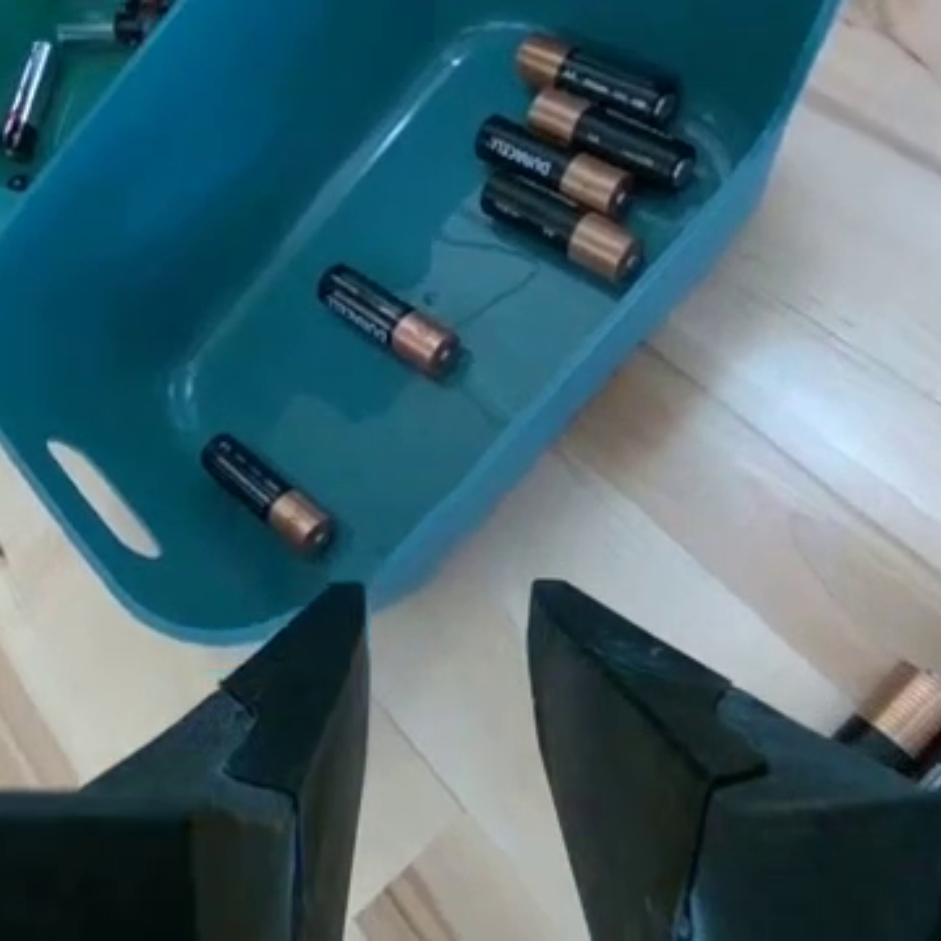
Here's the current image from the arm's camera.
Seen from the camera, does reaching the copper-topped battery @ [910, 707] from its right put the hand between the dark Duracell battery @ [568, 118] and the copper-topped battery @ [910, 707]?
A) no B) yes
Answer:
A)
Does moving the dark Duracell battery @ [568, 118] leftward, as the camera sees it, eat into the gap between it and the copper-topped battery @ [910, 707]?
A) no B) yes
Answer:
A)
